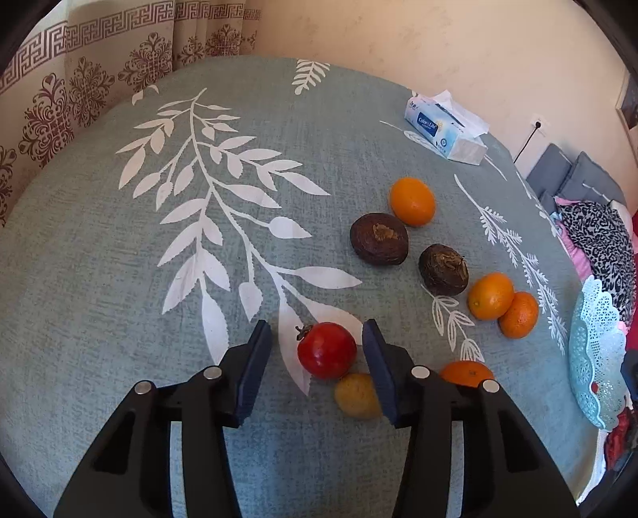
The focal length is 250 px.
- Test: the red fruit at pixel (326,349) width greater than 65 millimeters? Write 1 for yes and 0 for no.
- 0
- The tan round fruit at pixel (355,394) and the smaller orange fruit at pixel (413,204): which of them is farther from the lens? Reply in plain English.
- I'd go with the smaller orange fruit.
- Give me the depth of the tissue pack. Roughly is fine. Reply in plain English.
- Looks like 289 millimeters.
